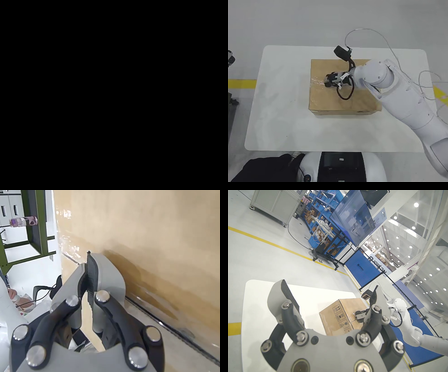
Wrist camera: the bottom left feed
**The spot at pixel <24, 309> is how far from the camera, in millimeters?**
748 millimeters.

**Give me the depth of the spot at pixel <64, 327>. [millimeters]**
76 millimeters.

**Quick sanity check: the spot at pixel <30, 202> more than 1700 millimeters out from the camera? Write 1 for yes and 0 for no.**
0

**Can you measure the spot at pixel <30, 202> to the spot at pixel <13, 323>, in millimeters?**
936 millimeters.

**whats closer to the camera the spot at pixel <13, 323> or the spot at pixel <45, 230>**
The spot at pixel <13, 323>.

